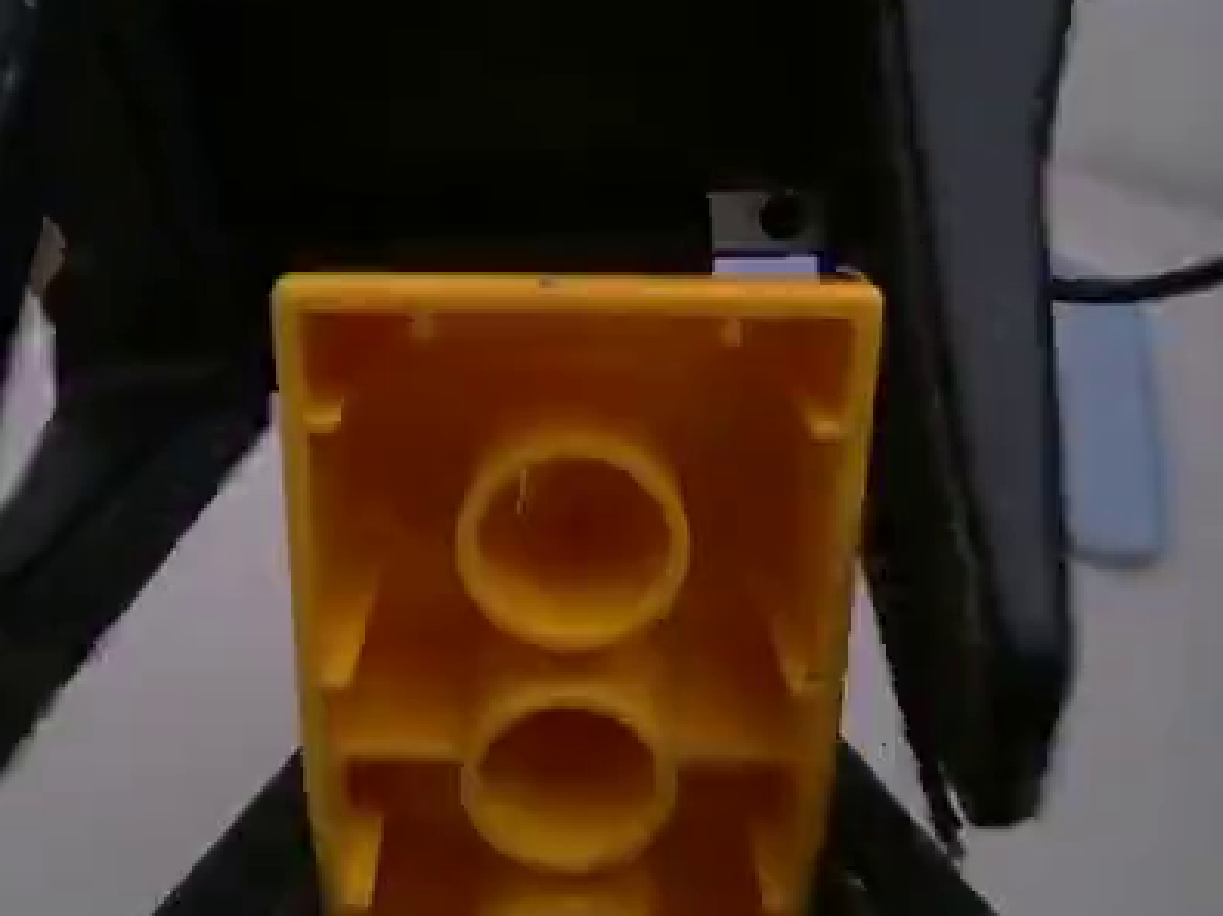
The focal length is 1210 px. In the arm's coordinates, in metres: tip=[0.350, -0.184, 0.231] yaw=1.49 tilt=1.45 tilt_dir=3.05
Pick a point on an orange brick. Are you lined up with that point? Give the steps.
Orange brick: at (571, 673)
Spot straight below the gripper: (571, 796)
Offset right in the picture ≈ -0.002 m
Offset up in the picture ≈ -0.011 m (measured parallel to the ground, though from here the point appears above the landing spot)
Picture right, in the arm's axes = (cos(yaw), sin(yaw)) = (cos(1.49), sin(1.49)) = (0.081, 0.997)
Picture up, in the arm's axes = (-sin(yaw), cos(yaw)) = (-0.997, 0.081)
Move = offset right × picture right + offset up × picture up = -0.002 × (0.081, 0.997) + (-0.011) × (-0.997, 0.081) = (0.011, -0.003) m
Target = tip + move = (0.350, -0.184) + (0.011, -0.003) = (0.361, -0.187) m
Distance to move = √(0.011² + (-0.003)²) = 0.011 m
Lined up (within 0.02 m)? 0.011 < 0.02, so yes
